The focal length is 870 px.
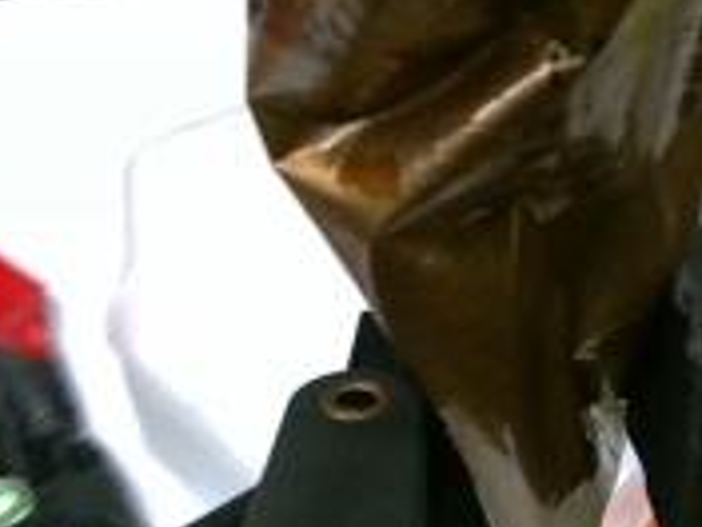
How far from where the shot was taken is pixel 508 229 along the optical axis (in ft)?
0.22

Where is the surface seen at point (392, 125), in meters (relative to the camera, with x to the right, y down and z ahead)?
(0.003, -0.010, 0.062)

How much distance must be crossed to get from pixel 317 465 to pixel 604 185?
3.2 cm

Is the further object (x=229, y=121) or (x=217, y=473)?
(x=229, y=121)

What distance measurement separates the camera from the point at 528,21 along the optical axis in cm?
5.9

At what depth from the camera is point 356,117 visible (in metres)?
0.06

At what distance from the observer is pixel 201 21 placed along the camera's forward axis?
48.8 cm

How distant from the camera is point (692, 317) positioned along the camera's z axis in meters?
0.07

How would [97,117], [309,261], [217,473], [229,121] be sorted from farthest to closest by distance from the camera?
[97,117]
[309,261]
[229,121]
[217,473]

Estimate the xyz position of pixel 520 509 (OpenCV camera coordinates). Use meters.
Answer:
(0.016, 0.023, 0.081)

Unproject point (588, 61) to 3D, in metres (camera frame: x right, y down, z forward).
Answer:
(0.017, -0.014, 0.059)

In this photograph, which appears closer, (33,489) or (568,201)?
(568,201)

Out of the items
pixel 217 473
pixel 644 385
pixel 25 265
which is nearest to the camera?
pixel 644 385

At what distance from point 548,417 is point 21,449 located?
0.607ft

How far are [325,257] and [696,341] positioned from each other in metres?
0.23

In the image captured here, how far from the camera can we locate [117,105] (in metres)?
0.41

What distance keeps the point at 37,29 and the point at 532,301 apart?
45.1 cm

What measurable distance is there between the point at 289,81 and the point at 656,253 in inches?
1.42

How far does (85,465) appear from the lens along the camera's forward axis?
0.25 meters

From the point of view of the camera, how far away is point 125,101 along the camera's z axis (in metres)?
0.42

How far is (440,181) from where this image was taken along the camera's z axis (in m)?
0.06

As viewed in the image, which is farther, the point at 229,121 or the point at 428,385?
the point at 229,121
